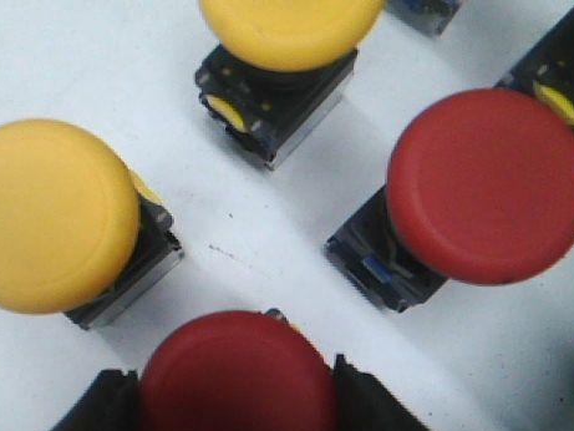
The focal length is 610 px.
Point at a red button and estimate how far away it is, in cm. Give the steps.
Position in the image: (488, 192)
Edge pixels: (488, 90), (488, 283)
Apparent size = 283 − 90 = 193 px
Physical size ≈ 3.7 cm
Distance = focal length × physical size / apparent size = 610 × 3.7 / 193 = 11.7 cm
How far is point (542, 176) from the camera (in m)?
0.116
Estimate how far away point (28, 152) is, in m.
0.117
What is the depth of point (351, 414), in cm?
11.1
